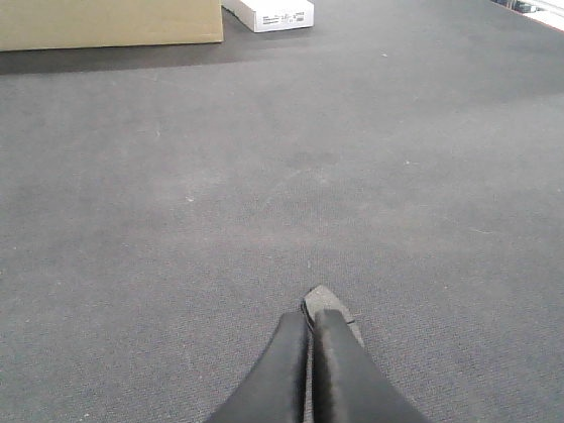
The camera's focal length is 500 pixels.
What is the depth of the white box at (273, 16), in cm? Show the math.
Real size: about 17.3 cm
Edge pixels: (236, 16), (313, 16)
Size in the image = 313 - 236 = 77 px
Depth = focal length * real size / size in the image = 500 * 17.3 / 77 = 112.3 cm
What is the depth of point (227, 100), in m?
0.785
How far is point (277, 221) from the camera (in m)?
0.530
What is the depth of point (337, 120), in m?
0.736
